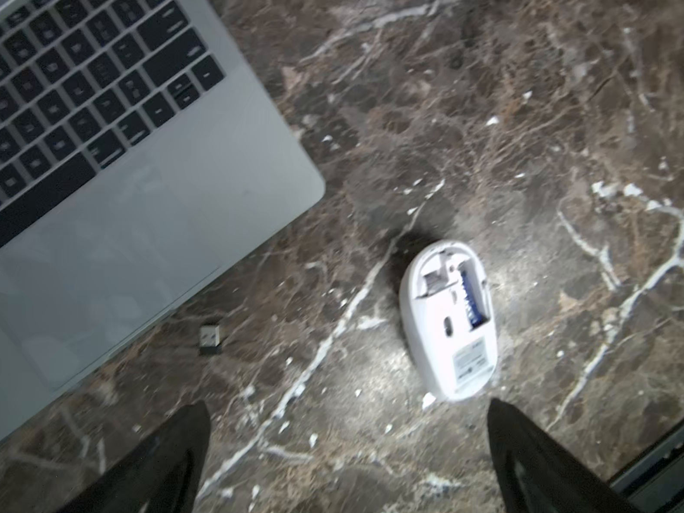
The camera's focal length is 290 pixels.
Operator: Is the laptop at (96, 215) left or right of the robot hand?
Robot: Left
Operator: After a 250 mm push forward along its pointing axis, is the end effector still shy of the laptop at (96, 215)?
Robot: No
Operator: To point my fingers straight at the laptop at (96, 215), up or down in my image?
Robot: Up
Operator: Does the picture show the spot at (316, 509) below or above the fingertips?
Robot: Below
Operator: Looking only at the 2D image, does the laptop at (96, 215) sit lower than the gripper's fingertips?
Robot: No
